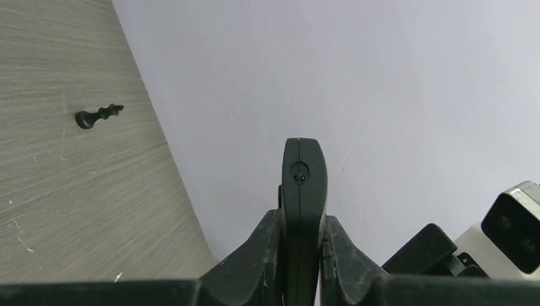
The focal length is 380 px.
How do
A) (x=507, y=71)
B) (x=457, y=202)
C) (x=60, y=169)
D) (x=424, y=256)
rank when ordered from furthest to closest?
(x=457, y=202) → (x=507, y=71) → (x=60, y=169) → (x=424, y=256)

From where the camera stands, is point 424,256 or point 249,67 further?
point 249,67

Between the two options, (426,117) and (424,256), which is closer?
(424,256)

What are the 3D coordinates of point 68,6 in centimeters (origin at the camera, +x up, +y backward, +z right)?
(21.8, -60.2, -30.0)

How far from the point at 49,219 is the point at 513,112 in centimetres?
77.2

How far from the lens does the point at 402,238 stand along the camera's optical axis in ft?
2.48

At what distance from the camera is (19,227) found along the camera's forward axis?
15.66 inches

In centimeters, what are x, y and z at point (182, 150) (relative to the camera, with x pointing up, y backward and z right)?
(0.3, -77.7, -17.3)

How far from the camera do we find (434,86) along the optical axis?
2.293ft

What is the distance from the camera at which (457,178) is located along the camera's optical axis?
2.364 ft

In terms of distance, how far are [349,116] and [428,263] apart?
52.7cm

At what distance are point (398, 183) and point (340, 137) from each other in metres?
0.15

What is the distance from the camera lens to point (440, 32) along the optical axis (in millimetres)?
682

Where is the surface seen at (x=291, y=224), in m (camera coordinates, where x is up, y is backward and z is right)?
(-0.021, -0.106, 0.006)

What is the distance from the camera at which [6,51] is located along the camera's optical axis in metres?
0.46

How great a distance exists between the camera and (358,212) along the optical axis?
0.76m

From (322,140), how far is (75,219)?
44.8 cm

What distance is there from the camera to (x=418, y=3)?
67.9 cm

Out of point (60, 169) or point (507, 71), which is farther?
point (507, 71)

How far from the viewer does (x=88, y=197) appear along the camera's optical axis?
0.50 m

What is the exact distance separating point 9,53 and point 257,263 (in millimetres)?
496

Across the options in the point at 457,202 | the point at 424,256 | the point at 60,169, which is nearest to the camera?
the point at 424,256

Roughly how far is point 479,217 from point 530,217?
1.976 ft
